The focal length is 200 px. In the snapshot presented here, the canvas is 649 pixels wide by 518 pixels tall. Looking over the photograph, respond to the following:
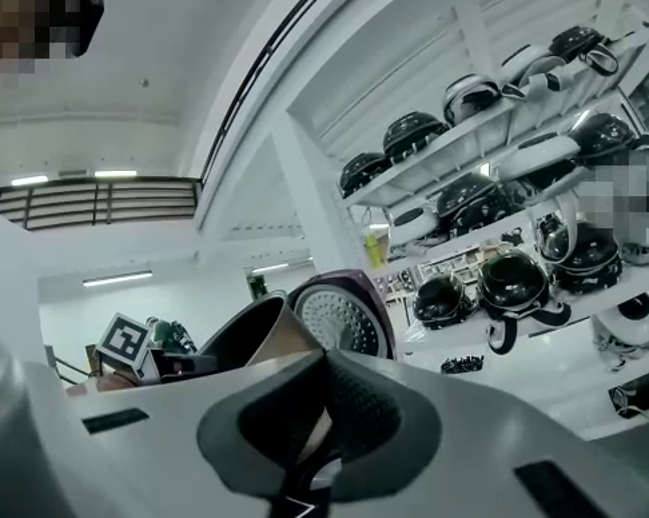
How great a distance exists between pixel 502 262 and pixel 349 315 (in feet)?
2.979

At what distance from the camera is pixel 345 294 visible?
0.387m

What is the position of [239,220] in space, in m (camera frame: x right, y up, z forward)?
(-1.299, 0.579, 2.929)

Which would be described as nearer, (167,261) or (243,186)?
(243,186)

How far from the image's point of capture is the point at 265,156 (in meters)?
1.626

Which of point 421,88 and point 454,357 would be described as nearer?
point 454,357

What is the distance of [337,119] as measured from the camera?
5.734ft

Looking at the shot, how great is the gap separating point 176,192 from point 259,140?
246.9 centimetres

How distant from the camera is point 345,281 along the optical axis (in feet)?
1.218

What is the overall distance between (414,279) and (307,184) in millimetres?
1013

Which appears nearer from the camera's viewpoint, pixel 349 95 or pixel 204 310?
pixel 349 95

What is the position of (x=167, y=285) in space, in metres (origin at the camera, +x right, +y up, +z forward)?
(-3.122, -0.532, 3.430)

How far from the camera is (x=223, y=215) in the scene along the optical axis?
2.366 metres

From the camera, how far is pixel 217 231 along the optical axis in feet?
8.905

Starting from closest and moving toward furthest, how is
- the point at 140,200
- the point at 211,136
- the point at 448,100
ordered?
1. the point at 448,100
2. the point at 140,200
3. the point at 211,136

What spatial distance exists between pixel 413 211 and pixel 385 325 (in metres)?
0.838

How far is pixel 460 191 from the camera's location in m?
0.746

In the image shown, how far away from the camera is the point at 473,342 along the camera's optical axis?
75.7cm

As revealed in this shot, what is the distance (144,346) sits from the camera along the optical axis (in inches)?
8.28

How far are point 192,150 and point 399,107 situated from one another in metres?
4.574

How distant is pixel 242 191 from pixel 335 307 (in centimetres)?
204.8

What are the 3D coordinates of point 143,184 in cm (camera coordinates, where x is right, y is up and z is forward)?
(-292.9, 118.4, 250.9)

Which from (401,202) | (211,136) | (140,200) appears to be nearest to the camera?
(401,202)
